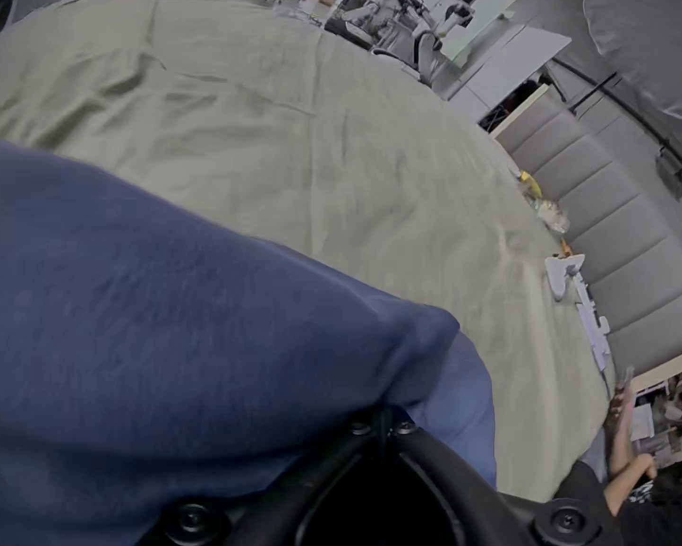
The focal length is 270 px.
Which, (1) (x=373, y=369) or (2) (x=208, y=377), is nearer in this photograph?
(2) (x=208, y=377)

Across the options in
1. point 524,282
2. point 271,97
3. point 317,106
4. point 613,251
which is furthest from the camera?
point 613,251

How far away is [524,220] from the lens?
472 mm

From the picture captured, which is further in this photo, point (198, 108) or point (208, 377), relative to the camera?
point (198, 108)

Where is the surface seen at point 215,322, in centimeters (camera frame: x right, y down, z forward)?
(-4.6, 1.7, 9.1)

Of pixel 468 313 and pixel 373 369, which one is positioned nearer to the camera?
pixel 373 369

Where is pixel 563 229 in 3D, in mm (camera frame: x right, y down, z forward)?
(639, -142, 597)

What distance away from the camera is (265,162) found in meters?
0.168

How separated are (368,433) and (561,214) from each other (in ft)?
2.747

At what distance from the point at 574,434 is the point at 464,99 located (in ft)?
11.492

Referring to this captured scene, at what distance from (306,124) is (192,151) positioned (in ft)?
0.374

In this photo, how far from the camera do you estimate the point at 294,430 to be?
0.088 metres

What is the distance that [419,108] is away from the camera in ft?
1.654

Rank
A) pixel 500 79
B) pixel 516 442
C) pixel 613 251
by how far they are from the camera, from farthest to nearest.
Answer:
pixel 500 79, pixel 613 251, pixel 516 442

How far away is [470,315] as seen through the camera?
0.632 ft

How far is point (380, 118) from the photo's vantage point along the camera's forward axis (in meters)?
0.327

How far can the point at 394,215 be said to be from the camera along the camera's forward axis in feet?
0.691

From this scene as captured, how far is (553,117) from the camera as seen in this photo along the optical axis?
0.726 m

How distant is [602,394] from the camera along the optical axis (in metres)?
0.296

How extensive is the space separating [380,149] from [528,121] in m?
1.060

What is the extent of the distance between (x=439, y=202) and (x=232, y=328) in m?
0.253

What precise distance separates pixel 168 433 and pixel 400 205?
0.219 meters

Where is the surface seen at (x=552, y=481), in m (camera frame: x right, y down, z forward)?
(0.183, 0.187, 0.138)
